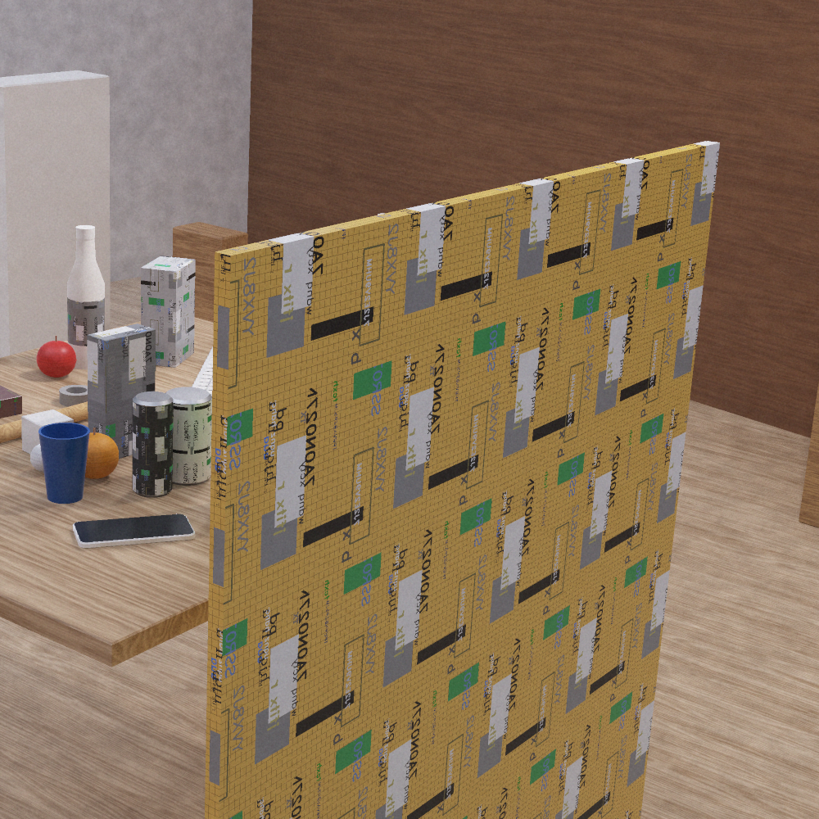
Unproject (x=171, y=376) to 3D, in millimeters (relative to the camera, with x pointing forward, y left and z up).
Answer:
(2664, 389, 54)

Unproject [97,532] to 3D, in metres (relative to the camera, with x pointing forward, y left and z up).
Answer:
(2.029, 0.388, -0.153)

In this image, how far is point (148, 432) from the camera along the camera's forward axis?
7.001 ft

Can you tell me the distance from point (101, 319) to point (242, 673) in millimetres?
1111

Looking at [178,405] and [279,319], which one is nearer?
[279,319]

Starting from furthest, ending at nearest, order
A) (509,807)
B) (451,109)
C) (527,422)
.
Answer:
(451,109) > (509,807) > (527,422)

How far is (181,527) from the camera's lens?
6.760ft

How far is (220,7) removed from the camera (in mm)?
6102

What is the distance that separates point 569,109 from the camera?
523.0 centimetres

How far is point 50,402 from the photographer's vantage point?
2507 millimetres

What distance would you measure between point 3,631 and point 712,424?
2356 mm

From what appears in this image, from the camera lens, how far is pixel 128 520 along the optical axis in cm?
207.1

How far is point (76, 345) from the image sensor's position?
8.726 feet

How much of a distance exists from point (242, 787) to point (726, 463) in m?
3.054

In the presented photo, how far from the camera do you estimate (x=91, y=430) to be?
2.284 meters

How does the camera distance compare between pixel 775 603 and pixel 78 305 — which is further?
pixel 775 603

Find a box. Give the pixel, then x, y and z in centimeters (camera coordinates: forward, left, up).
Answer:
(119, 380), at (225.8, 40.2, 4.0)

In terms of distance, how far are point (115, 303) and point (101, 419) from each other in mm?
3610
